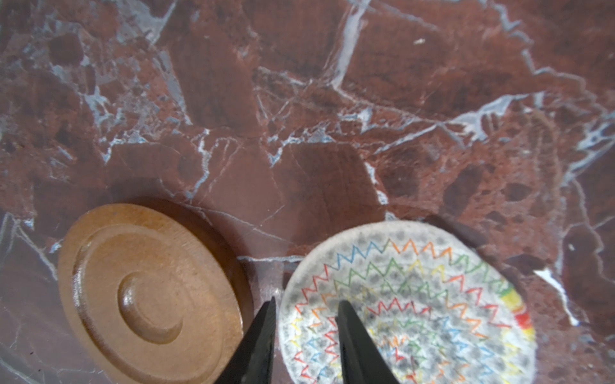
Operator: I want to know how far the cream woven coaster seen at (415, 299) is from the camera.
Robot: 8.8 cm
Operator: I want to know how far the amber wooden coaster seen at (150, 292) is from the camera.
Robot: 11.3 cm
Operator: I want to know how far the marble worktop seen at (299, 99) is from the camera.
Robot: 8.8 cm
